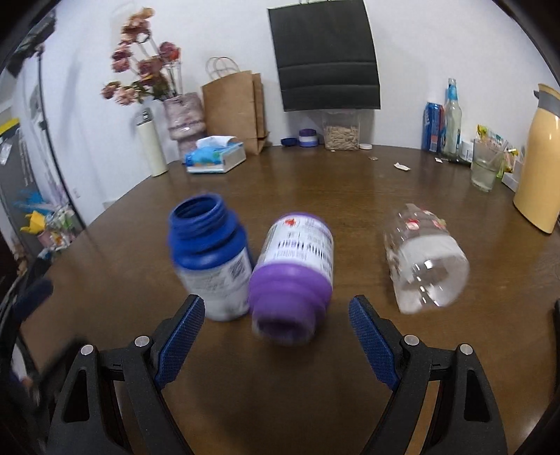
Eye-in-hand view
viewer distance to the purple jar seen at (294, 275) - 5.4 inches
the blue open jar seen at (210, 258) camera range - 5.5 inches
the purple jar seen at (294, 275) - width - 2.3 inches
